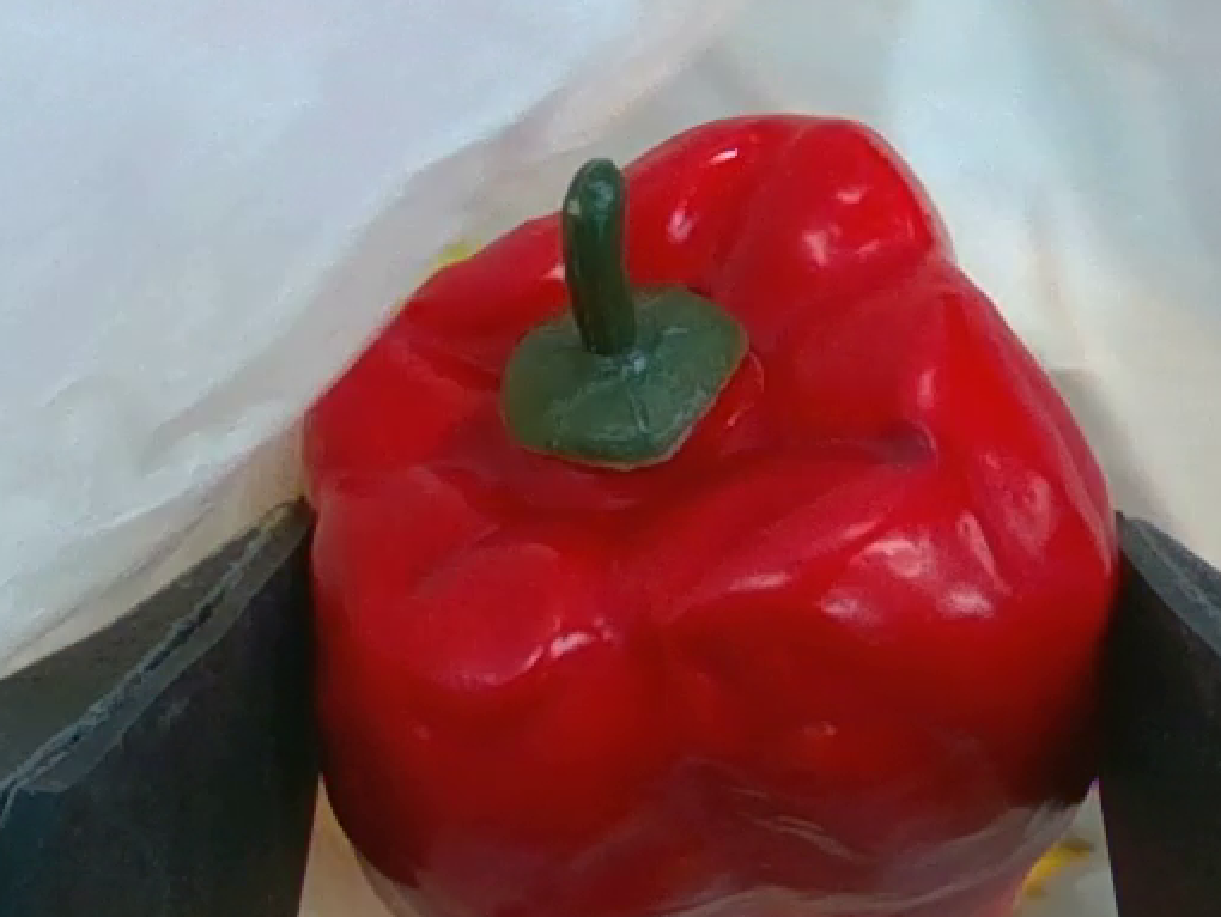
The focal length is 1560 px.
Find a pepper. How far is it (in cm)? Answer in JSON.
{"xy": [721, 544], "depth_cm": 10.9}
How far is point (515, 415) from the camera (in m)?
0.118
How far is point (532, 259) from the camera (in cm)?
13.1
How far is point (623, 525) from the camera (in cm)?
11.4
